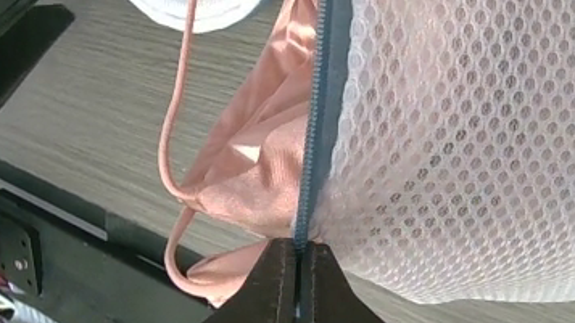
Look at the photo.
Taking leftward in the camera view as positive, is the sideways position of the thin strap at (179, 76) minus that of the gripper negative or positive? positive
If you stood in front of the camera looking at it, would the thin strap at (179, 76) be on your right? yes
